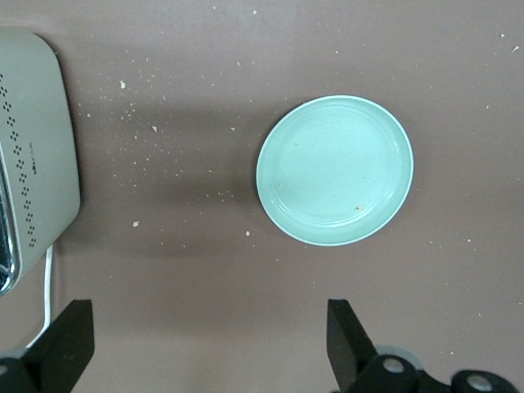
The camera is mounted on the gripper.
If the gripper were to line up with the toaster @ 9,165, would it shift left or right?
left
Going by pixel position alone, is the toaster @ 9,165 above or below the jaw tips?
above
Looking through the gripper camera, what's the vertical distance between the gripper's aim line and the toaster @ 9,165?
1.6 inches up
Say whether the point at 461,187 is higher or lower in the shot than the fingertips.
higher
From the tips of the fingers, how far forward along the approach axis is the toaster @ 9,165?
7.1 inches
